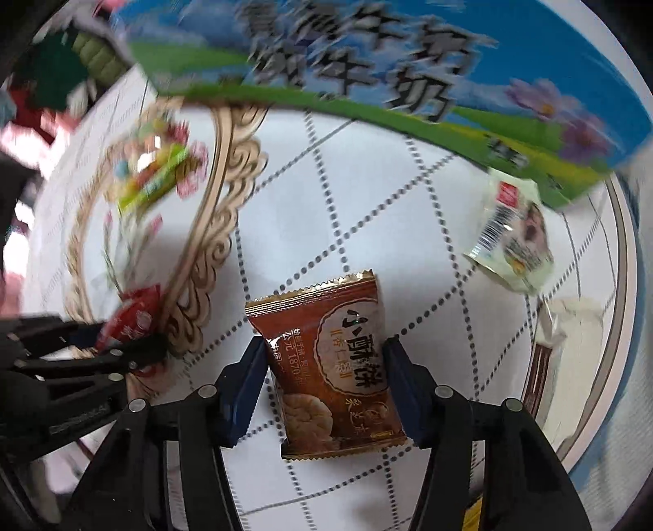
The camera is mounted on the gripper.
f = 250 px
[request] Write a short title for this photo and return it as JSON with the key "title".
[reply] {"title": "Robot Gripper Among Wrapped Snacks"}
[request] Does the pale snack packet seen at (514, 237) appear closer to the camera than the spot seen at (367, 77) in this picture? (Y/N)
[reply] N
[request] Which one's nearer, the point at (343, 342) or the point at (315, 221)?
[reply] the point at (343, 342)
[request] What depth would a depth sensor at the camera report for the brown biscuit packet seen at (330, 363)? Measure in inches. A rough figure will do.
[reply] About 4 inches from the camera.
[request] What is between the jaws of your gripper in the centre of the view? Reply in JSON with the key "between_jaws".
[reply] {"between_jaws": "brown snack packet"}
[request] The point at (147, 162) is how far from the camera? Measure in inches. A rough figure will do.
[reply] Roughly 6 inches.
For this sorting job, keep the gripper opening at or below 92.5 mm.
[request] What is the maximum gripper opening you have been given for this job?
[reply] The maximum gripper opening is 92.5 mm.
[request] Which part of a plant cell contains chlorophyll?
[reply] The chloroplasts
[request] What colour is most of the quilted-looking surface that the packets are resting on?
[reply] White
